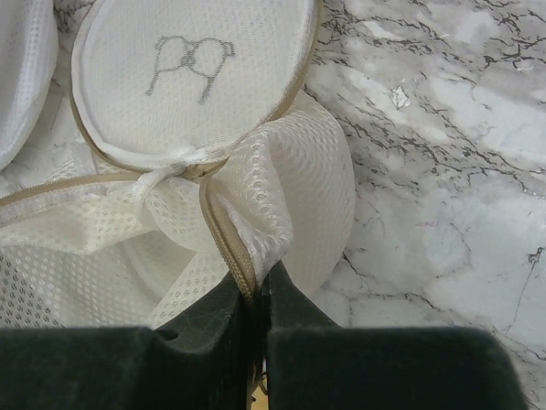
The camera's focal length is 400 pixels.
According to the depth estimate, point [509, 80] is 18.2 centimetres from the camera.
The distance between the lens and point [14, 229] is 18.7 centimetres.
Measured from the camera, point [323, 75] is 21.9 centimetres away.
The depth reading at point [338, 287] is 21.9 centimetres.
